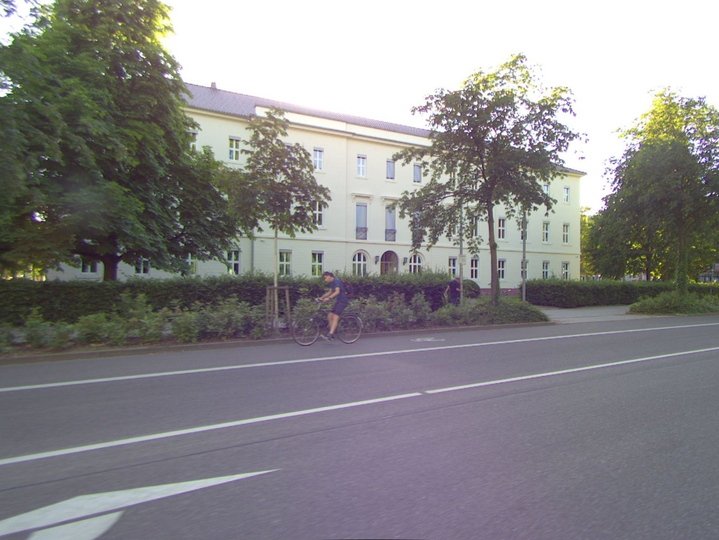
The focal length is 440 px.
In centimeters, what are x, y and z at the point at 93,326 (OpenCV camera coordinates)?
(-610, 126, 1042)

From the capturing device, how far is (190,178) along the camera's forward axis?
22127mm

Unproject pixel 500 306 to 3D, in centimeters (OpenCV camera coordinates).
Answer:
(531, 132, 1639)

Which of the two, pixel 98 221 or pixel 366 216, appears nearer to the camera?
pixel 98 221

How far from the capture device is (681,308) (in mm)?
22068

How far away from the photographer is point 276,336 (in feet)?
37.8

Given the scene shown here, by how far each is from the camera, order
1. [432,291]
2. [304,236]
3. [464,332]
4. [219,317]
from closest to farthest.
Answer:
[219,317]
[464,332]
[432,291]
[304,236]

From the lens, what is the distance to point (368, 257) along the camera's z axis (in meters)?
38.0

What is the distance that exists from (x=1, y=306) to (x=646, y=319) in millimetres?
21898

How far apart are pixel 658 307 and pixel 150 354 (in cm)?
2364

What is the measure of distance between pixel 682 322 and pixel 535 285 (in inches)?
527

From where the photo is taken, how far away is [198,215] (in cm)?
2058

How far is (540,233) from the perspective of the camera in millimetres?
46612

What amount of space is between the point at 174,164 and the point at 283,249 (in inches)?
573

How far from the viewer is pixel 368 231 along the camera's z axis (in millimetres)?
37804

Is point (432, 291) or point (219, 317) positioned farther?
point (432, 291)

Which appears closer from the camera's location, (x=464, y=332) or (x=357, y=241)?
(x=464, y=332)

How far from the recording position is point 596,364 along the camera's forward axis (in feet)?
24.0

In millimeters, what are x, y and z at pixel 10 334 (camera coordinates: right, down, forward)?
(-7976, 1414, 10443)

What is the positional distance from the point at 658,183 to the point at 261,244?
25.5 metres

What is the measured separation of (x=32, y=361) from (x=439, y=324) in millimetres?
10468

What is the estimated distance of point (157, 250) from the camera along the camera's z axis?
19775 mm

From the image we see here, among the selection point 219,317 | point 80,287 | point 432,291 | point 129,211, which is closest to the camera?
point 219,317
